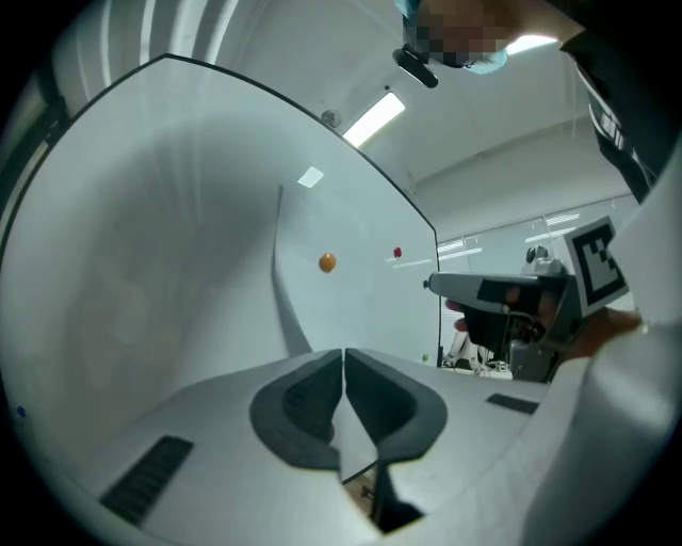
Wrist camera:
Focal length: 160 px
Next, the distance between point (439, 237) and point (193, 300). (Unit: cm)
240.3 cm

Is the camera more than 30 cm away from point (193, 300)? True or false?
false

quick check: point (389, 308) or point (294, 322) closer to cam?
point (294, 322)

I need to know which of point (305, 310) and point (439, 237) is farther from the camera.
point (439, 237)

How far is it from point (389, 308) over to point (305, 310)? (Unit: cm)
22.6 cm

Say which is more distant from the camera: point (286, 135) or point (463, 347).
point (463, 347)

What distance separates point (294, 322) from point (463, 347)? (Unit: cm)
153.0 cm

